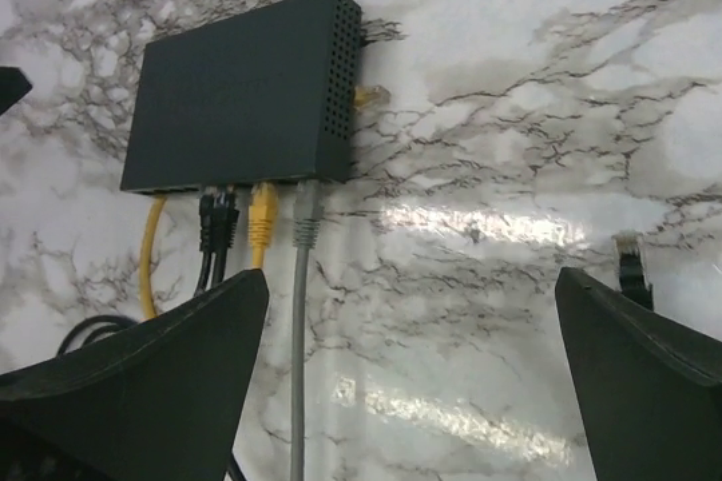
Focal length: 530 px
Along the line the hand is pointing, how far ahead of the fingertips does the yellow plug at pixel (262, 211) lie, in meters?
I'd say 0.095 meters.
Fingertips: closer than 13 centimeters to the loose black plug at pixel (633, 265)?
Yes
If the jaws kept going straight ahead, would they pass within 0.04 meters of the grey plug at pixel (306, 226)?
No
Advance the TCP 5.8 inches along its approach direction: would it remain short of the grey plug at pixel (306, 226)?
No
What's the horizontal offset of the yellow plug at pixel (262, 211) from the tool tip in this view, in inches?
3.1 inches to the left, approximately.
